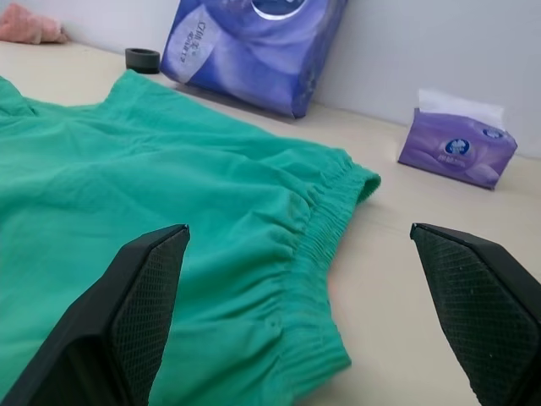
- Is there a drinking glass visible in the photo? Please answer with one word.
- No
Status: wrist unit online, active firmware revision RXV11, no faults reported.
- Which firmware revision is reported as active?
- The active firmware revision is RXV11.
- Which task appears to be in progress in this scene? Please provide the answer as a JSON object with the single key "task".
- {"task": "handling or folding a green garment on a table"}
- Along the viewing direction, how far away is the gathered waistband at pixel (317, 245)?
- 0.227 m
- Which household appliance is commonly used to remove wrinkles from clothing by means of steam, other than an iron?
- A garment steamer
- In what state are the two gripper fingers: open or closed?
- Open, with nothing between them
